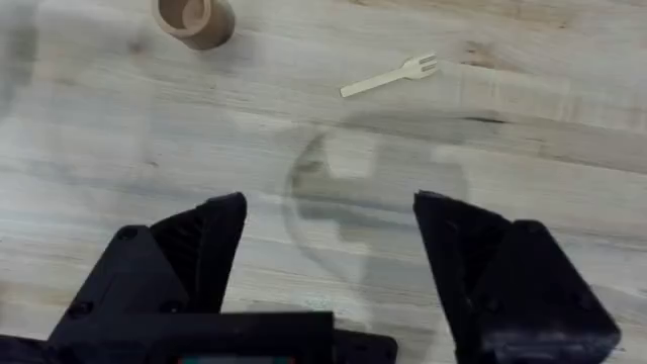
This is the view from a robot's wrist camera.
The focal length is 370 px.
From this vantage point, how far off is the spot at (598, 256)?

It's 0.436 meters away.

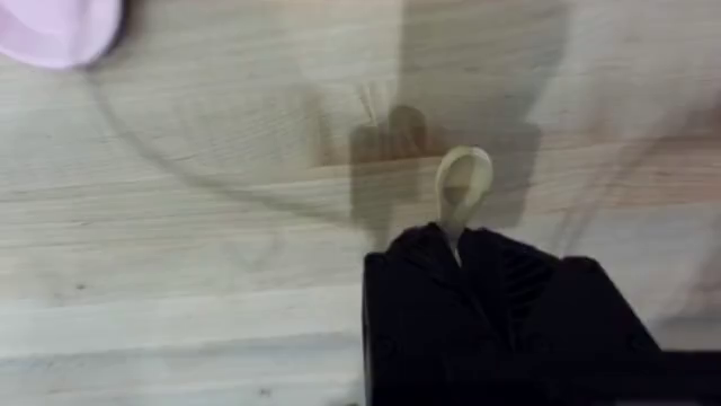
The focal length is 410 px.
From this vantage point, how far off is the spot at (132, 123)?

It's 0.224 meters away.

